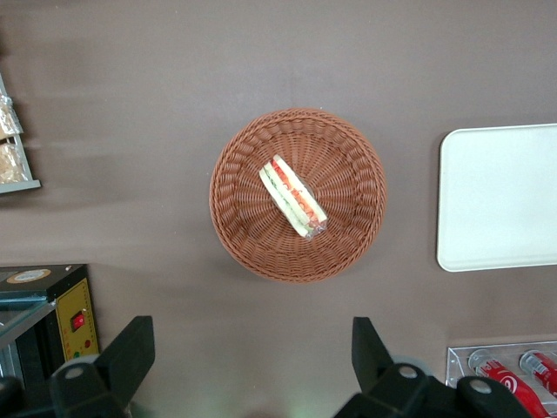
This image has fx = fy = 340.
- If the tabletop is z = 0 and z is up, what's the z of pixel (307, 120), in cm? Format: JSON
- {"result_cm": 5.1}
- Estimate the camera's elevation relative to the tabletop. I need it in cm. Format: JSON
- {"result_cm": 60.2}
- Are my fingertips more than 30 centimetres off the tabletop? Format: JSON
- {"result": true}
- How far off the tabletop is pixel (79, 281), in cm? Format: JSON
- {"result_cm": 3.9}
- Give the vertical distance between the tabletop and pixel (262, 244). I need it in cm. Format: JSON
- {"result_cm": 1.5}
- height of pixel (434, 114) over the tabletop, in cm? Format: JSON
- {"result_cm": 0.0}
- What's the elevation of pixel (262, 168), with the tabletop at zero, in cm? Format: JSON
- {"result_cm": 2.3}
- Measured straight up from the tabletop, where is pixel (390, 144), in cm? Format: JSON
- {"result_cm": 0.0}
